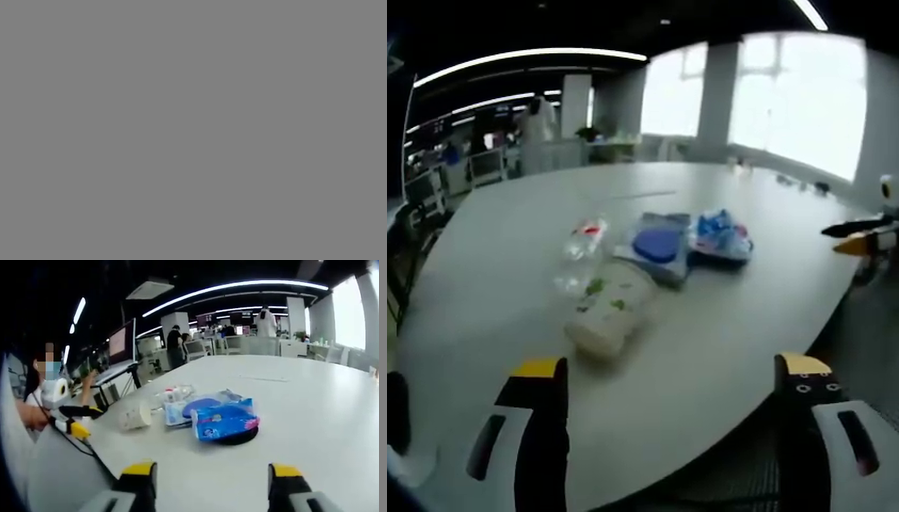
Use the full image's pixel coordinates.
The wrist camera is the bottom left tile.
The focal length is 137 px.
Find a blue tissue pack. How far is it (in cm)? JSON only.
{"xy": [224, 421], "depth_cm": 27.6}
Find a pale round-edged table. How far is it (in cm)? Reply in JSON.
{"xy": [321, 416], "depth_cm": 27.6}
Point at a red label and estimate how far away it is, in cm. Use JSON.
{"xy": [170, 389], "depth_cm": 42.8}
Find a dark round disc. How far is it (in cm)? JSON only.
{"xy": [242, 437], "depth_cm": 26.1}
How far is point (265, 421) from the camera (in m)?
0.307
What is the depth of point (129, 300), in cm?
265.4
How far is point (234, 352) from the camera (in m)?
2.782
